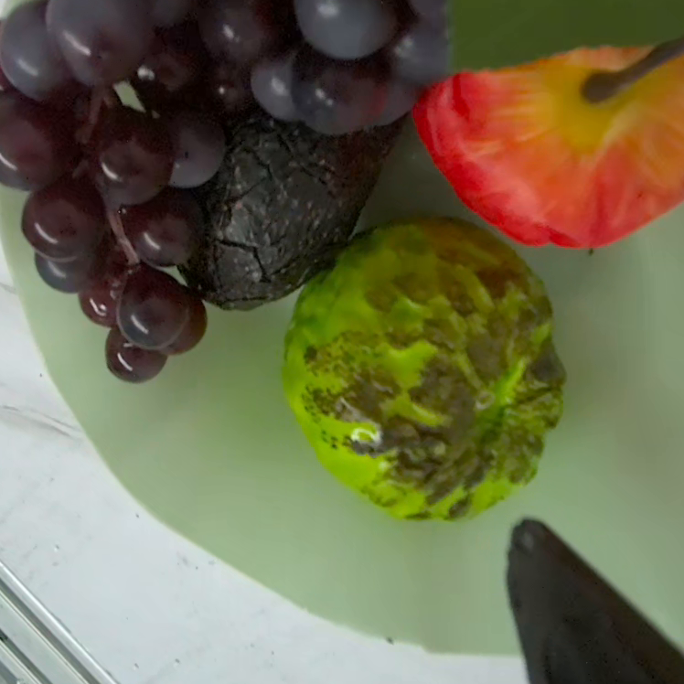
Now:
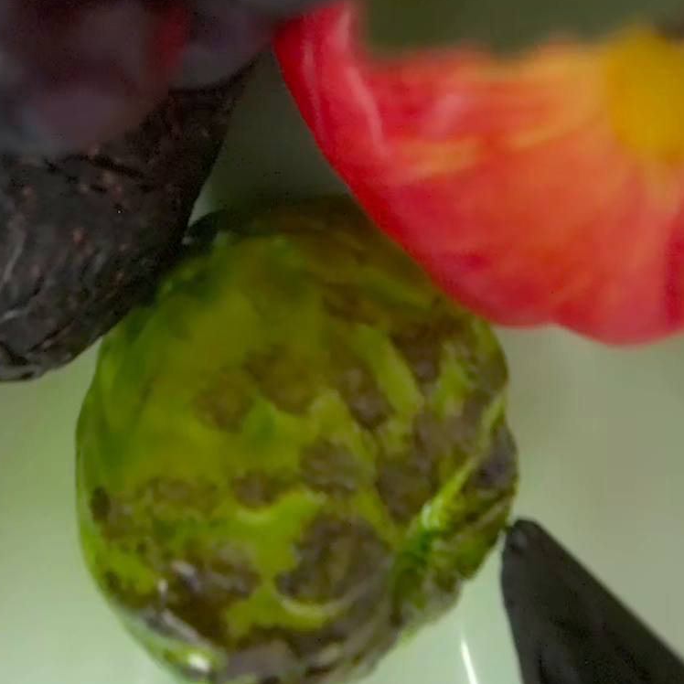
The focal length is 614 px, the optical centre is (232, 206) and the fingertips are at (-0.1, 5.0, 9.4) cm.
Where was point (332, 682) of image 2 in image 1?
[436, 487]
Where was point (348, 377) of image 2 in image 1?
[451, 289]
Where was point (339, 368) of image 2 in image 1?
[446, 284]
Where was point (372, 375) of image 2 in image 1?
[465, 290]
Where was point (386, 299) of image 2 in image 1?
[473, 257]
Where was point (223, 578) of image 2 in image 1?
[380, 385]
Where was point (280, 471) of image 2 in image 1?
[412, 330]
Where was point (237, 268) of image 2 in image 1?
[387, 239]
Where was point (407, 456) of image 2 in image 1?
[485, 336]
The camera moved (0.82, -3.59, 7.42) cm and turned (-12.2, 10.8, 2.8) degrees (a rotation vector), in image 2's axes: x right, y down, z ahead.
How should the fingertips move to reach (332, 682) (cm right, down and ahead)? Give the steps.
In image 1: (436, 487)
Lens distortion: small
Without the rotation = (436, 487) rotated by (12.2, -10.8, -2.8) degrees = (313, 326)
Disparity in y = 326 - 682 = -356 px
Pixels from centre = 326 - 206 = 120 px
Depth = (focal length * move down - pixels from centre * move ahead) / disparity = (614 * (-3.59) - 120 * 7.42) / (-356) = (-2204.26 - 890.4) / (-356) = -3094.66 / (-356) = 8.7 cm
Right of the camera ~ 1.4 cm
Down from the camera ~ 6.3 cm
From the fingertips = (right, down, depth) - fingertips = (1.4, 6.3, 8.7) - (-0.1, 5.0, 9.4) = (1.5, 1.3, -0.7) cm
If I closed now, would that point be between the fingertips? yes
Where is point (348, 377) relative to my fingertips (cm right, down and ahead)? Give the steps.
In image 1: (451, 289)
Lens distortion: small
Without the rotation = (451, 289) rotated by (12.2, -10.8, -2.8) degrees = (327, 149)
Disparity in y = 149 - 377 = -228 px
Pixels from centre = 149 - 206 = -57 px
Depth = (focal length * move down - pixels from centre * move ahead) / disparity = (614 * (-3.59) - (-57) * 7.42) / (-228) = (-2204.26 - (-422.94)) / (-228) = -1781.32 / (-228) = 7.8 cm
Right of the camera ~ 1.5 cm
Down from the camera ~ 2.0 cm
From the fingertips = (right, down, depth) - fingertips = (1.5, 2.0, 7.8) - (-0.1, 5.0, 9.4) = (1.6, -3.0, -1.6) cm
If I closed now, would that point be between the fingertips? no
